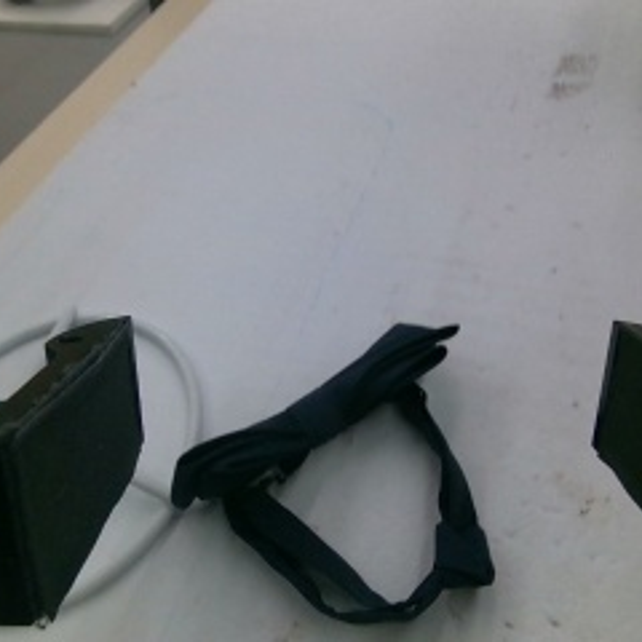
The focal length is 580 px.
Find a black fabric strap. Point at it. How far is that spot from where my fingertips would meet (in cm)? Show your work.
Where the fingertips would meet: pixel (360, 359), depth ≈ 11.4 cm
Black fabric strap: pixel (228, 469), depth ≈ 19.3 cm
Forward = object depth - fingertip depth = 19.3 - 11.4 = 7.9 cm
Right of the fingertips ≈ -3.7 cm
Down from the fingertips ≈ 4.2 cm
Total distance = √(forward² + right² + down²) = √(7.9² + (-3.7)² + 4.2²) = 9.7 cm
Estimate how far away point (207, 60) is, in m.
0.426
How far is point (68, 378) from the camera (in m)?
0.076
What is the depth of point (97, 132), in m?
0.389
